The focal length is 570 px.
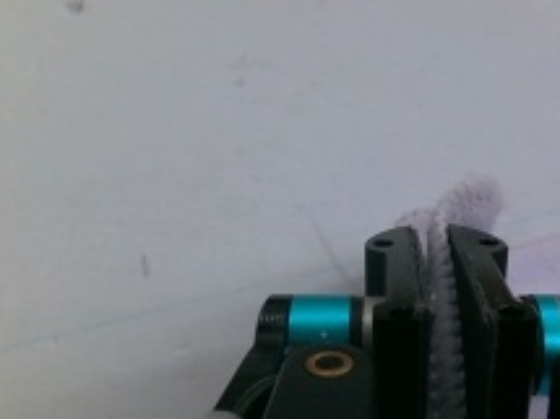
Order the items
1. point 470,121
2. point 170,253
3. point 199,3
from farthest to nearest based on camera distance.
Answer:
1. point 199,3
2. point 470,121
3. point 170,253

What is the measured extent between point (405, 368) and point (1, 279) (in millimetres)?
91

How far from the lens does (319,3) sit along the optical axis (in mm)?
213

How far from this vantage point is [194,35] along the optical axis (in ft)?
0.627

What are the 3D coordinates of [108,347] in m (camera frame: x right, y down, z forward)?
(-0.034, 0.028, 0.119)

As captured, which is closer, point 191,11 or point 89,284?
point 89,284

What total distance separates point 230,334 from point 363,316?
5.0 centimetres

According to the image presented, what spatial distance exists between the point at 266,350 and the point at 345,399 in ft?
0.071

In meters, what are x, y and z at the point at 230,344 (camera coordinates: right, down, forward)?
(-0.010, 0.029, 0.122)

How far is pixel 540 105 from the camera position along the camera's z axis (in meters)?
0.192

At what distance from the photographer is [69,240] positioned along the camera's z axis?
0.135 meters

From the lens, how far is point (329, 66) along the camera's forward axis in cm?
19.0

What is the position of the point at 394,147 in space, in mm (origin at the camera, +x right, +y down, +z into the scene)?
(35, -19, 168)

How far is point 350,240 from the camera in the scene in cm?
14.4

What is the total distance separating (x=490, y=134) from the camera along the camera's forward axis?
0.585 feet

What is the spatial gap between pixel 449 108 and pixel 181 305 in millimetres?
111

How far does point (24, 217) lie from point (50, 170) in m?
0.015

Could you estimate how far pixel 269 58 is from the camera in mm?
188

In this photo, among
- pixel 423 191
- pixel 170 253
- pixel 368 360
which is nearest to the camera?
pixel 368 360

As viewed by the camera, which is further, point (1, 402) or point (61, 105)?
point (61, 105)

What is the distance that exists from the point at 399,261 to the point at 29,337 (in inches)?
3.00

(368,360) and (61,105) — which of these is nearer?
(368,360)

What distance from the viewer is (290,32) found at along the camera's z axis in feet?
0.654
